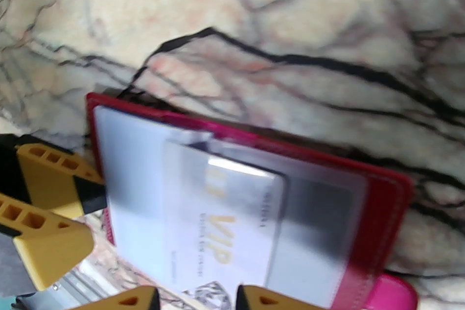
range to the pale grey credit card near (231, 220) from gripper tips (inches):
1.4
